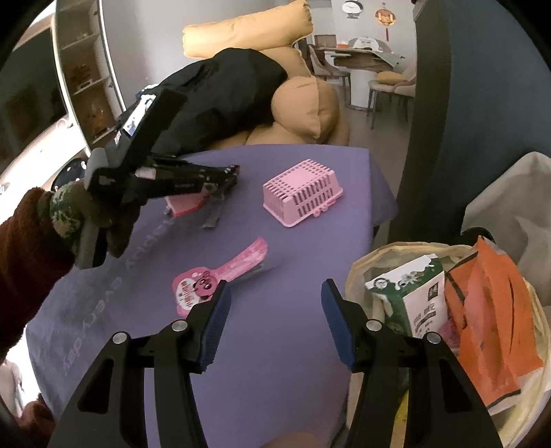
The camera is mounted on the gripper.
Which is further into the scene, the trash bag at (358, 272) or the pink box at (184, 205)? Answer: the pink box
Depth reading at the purple tablecloth at (276, 345)? Answer: about 0.142 m
What's the camera-distance offset of the upturned pink basket at (303, 193) beyond the milk carton at (413, 296)? Answer: about 0.086 m
